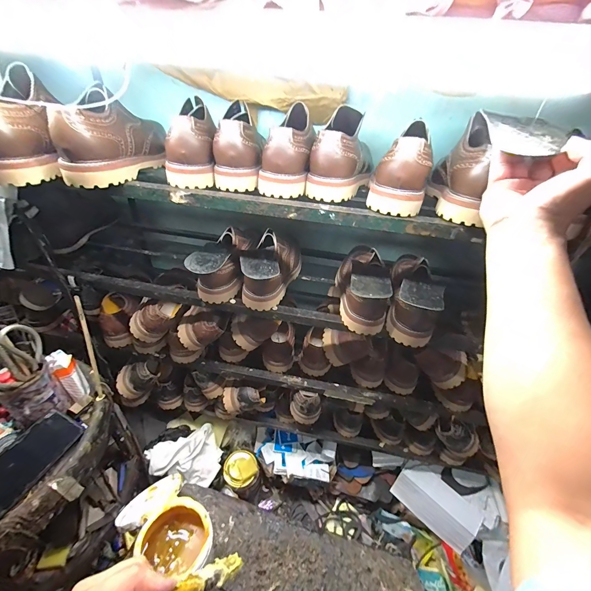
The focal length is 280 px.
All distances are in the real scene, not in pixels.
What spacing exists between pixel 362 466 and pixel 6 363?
37.28 inches

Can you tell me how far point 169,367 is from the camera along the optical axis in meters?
0.917

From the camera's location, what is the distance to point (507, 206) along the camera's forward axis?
28.9 centimetres

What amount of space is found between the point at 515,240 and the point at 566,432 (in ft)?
0.567

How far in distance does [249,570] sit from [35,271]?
32.41 inches

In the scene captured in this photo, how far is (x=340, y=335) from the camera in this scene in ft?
2.266

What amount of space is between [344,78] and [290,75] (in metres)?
0.114

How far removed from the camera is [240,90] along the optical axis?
1.933 ft

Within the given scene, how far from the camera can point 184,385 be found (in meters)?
0.846

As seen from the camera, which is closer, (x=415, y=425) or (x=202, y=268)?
(x=202, y=268)

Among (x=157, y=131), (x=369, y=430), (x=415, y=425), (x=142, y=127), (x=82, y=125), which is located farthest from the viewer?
(x=369, y=430)

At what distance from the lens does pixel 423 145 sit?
0.401m

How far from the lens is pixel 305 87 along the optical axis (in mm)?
591

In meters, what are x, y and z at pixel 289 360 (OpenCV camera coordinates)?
(-0.015, 0.178, 0.761)

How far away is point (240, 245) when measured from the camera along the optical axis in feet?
2.088

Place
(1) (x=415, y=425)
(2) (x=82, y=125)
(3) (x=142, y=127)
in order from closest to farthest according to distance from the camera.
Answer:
(2) (x=82, y=125) < (3) (x=142, y=127) < (1) (x=415, y=425)

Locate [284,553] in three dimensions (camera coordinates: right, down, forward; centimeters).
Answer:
(-1.8, 43.0, 46.6)

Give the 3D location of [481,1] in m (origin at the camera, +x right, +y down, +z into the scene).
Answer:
(0.203, -0.320, 0.304)

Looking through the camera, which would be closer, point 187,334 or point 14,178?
point 14,178

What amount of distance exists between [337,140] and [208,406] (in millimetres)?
840

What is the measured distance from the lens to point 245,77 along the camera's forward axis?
22.14 inches

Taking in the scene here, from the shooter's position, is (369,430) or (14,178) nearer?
(14,178)

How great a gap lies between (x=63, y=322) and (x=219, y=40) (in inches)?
33.34
